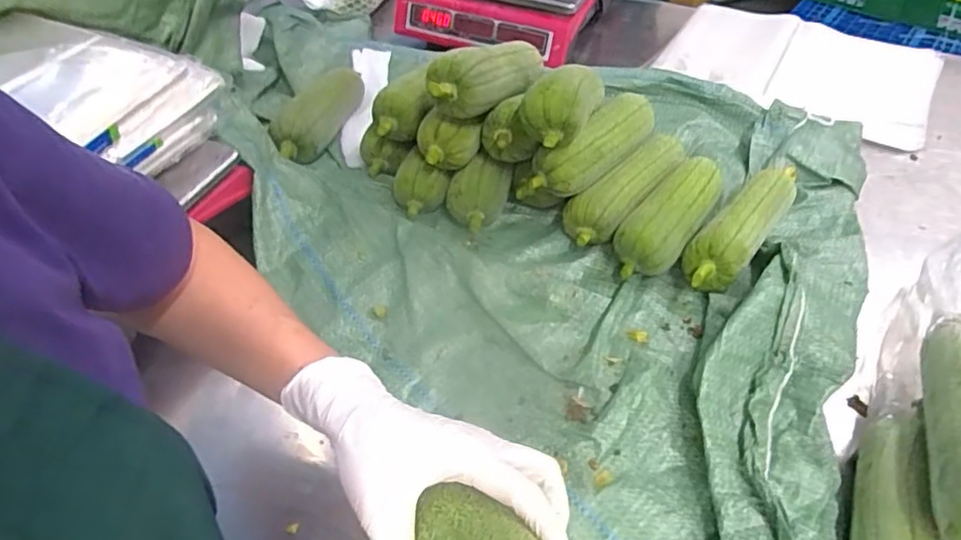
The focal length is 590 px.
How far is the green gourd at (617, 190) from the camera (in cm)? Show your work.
Endpoints: (671, 136), (572, 241)
Physical size ≈ 16.7 cm
Size in the image = √((671 - 572)² + (241 - 136)²) = 144 px
Distance = focal length · physical size / size in the image = 590 · 16.7 / 144 = 68.4 cm
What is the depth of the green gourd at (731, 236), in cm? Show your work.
Endpoints: (792, 165), (690, 286)
Physical size ≈ 17.2 cm
Size in the image = √((792 - 690)² + (286 - 165)²) = 158 px
Distance = focal length · physical size / size in the image = 590 · 17.2 / 158 = 64.2 cm
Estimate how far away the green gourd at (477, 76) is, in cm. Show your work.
Endpoints: (425, 84), (544, 69)
Physical size ≈ 12.8 cm
Size in the image = √((544 - 425)² + (84 - 69)²) = 120 px
Distance = focal length · physical size / size in the image = 590 · 12.8 / 120 = 62.9 cm
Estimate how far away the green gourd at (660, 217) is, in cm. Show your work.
Endpoints: (720, 169), (619, 274)
Physical size ≈ 16.0 cm
Size in the image = √((720 - 619)² + (274 - 169)²) = 146 px
Distance = focal length · physical size / size in the image = 590 · 16.0 / 146 = 64.7 cm
